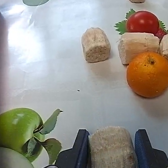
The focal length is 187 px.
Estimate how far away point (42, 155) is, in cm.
12.2
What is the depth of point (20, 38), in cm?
19.4
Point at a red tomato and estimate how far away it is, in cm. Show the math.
Location: (142, 22)
Edges: (126, 20), (159, 23)
Span in the image = sqrt((159 - 126)**2 + (23 - 20)**2) = 33 px
Actual span ~ 3.2 cm
Distance = focal length * actual span / span in the image = 187 * 3.2 / 33 = 18.1 cm
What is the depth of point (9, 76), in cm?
16.3
